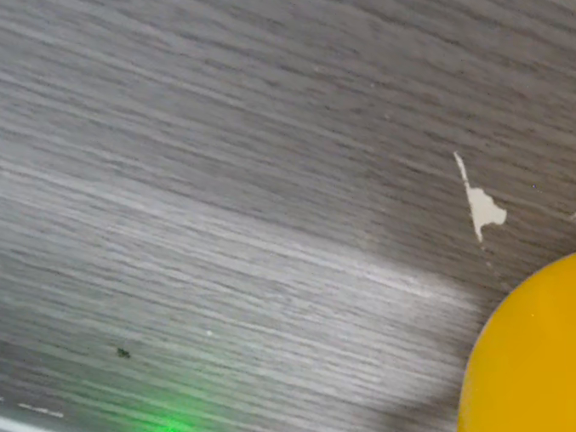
1. From the camera's point of view, which is nearer: point (512, 268) or point (173, 398)?
Point (512, 268).
2. For this image, determine the depth of point (21, 213). No need to be exact.
165 mm.
3. Figure out whether point (222, 380) or point (523, 132) is nearer the camera.
Point (523, 132).
4. What's the straight distance from point (173, 398) over to point (333, 369)? No need to be exact.
49 mm.
5. Estimate the true distance between point (8, 106) and point (523, 132). No need to be exact.
117 mm.
